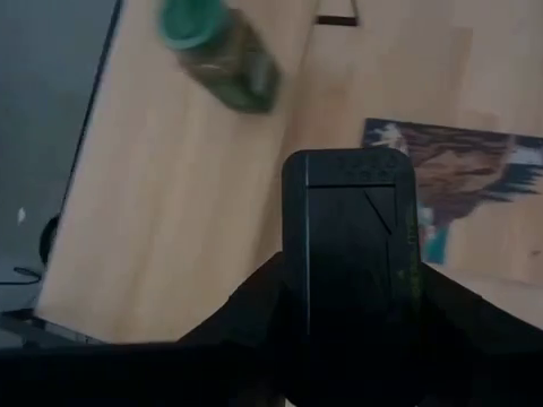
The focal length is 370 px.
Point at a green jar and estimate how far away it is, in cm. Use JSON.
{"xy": [210, 35], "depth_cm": 20.9}
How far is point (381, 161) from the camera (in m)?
0.079
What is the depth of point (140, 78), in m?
0.339
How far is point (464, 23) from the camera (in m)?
0.426
